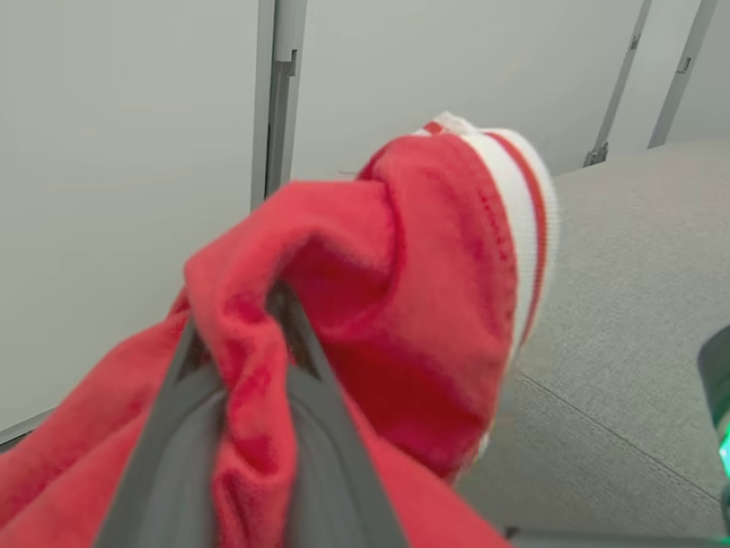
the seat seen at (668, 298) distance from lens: 52.8 centimeters.
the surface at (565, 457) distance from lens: 42.6 centimeters.
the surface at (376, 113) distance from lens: 88.3 centimeters.
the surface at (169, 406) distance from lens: 7.3 centimeters.
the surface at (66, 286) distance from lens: 60.7 centimeters.
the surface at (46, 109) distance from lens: 50.6 centimeters.
